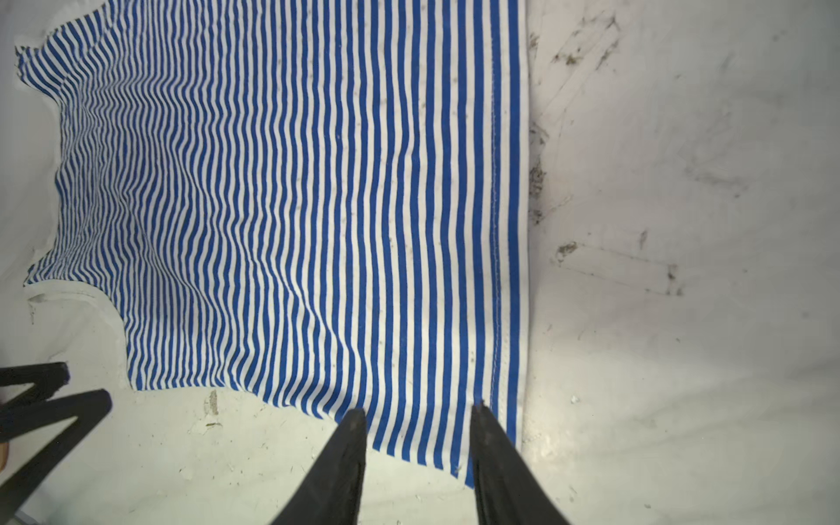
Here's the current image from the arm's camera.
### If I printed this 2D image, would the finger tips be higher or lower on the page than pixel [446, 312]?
lower

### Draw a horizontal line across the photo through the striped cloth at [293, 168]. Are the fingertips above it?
no

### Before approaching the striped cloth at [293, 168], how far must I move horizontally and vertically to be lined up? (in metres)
0.088 m left, 0.047 m up

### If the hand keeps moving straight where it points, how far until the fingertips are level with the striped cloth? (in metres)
0.151 m

